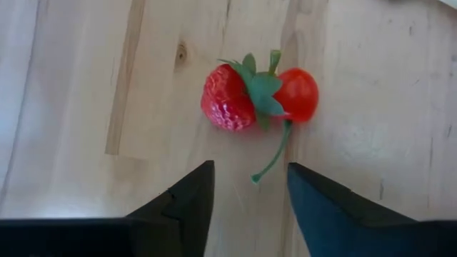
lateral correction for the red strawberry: Left: 0.01 metres
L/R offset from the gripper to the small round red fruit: Right: 0.02 metres
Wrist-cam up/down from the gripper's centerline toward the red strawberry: Up
